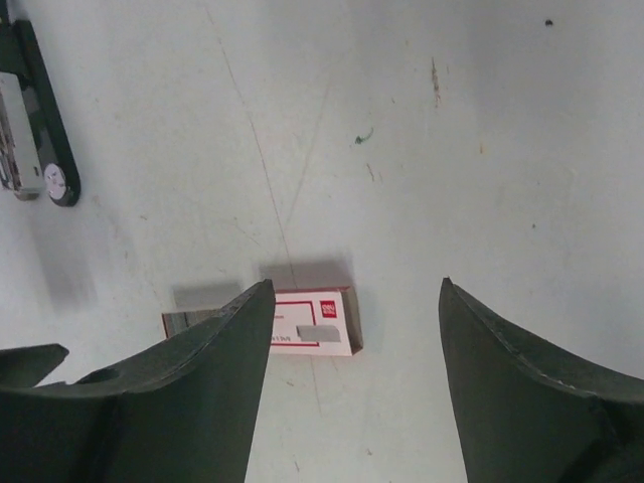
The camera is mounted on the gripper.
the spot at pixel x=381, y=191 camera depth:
9.0 inches
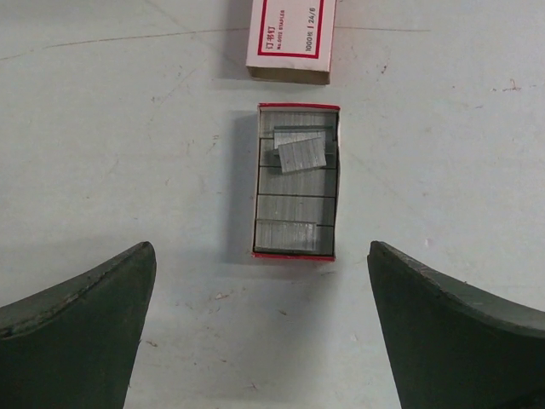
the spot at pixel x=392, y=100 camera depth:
6.7 inches
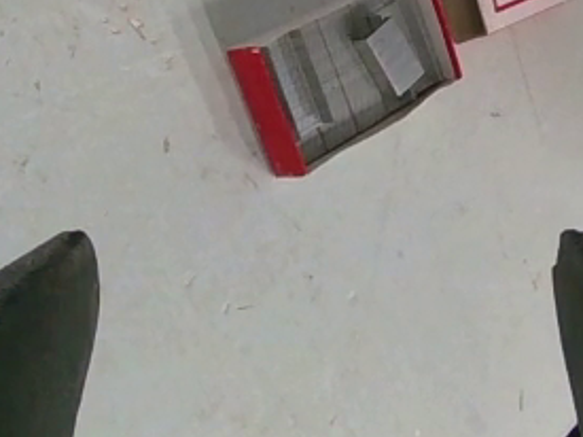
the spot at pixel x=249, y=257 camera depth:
9.4 inches
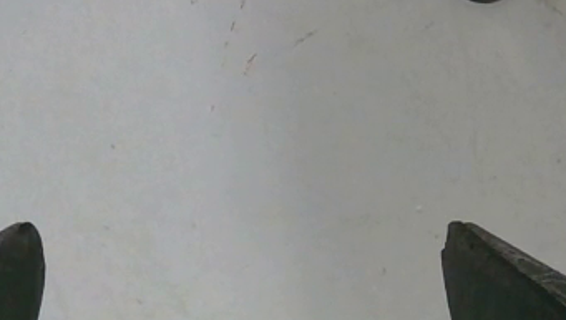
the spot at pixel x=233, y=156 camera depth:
13.1 inches
